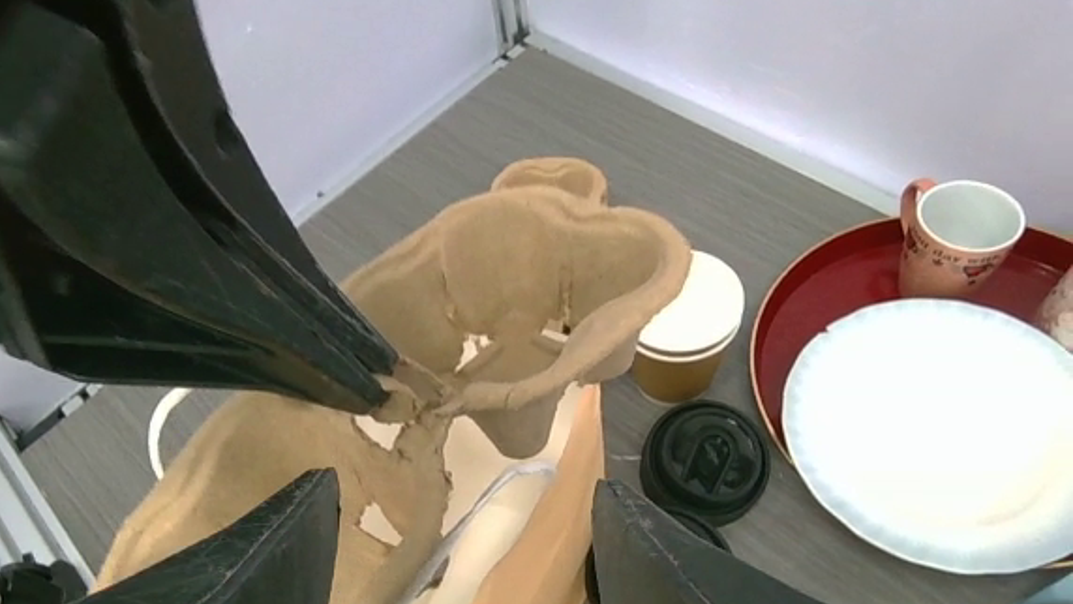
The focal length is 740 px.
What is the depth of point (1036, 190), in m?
0.568
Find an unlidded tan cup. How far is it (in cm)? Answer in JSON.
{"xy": [687, 336], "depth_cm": 49.9}
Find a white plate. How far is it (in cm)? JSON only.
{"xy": [929, 411], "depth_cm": 53.1}
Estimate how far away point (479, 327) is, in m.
0.267
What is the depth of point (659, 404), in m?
0.593
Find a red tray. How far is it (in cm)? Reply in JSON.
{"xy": [845, 274], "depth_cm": 61.8}
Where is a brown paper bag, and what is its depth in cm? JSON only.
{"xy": [520, 299], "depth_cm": 26.3}
